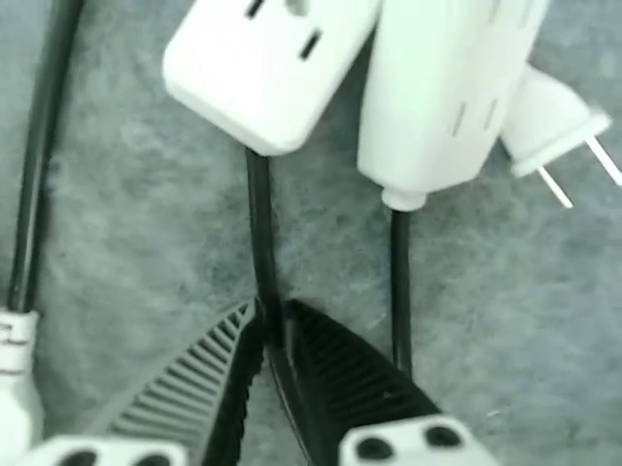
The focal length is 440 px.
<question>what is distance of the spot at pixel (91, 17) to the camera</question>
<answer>Depth: 0.095 meters.</answer>
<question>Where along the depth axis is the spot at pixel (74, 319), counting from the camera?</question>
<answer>The spot at pixel (74, 319) sits about 0.109 meters away.</answer>
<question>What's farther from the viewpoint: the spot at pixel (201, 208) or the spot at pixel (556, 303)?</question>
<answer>The spot at pixel (556, 303), I'd say.</answer>
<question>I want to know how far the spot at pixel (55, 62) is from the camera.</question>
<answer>Somewhere near 0.094 meters.</answer>
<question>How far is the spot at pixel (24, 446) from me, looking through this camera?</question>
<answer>It's 0.105 meters away.</answer>
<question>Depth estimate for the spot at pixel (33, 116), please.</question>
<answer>Depth: 0.096 meters.</answer>
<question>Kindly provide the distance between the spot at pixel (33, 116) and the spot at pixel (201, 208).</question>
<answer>0.041 meters or so.</answer>
